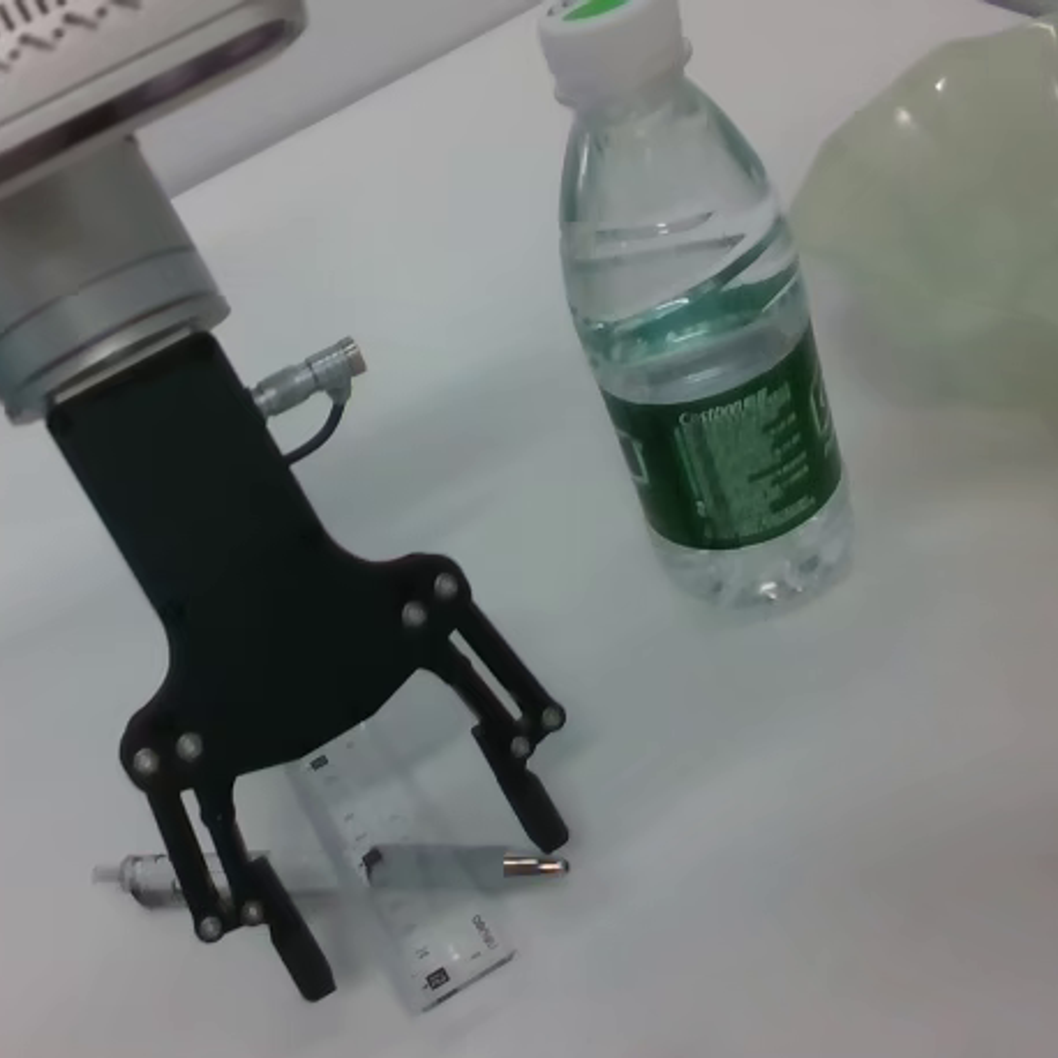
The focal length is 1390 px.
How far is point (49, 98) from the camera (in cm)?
25.4
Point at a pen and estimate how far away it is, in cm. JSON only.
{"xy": [483, 869], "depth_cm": 37.3}
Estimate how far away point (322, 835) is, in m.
0.41
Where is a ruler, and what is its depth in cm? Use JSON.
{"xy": [414, 890], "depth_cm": 38.1}
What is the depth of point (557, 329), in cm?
56.8
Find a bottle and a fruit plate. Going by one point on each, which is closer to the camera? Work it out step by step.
Bottle: at (708, 393), depth ≈ 36.1 cm
Fruit plate: at (1003, 209), depth ≈ 49.9 cm
Compare the depths: 36.1 < 49.9
Answer: bottle
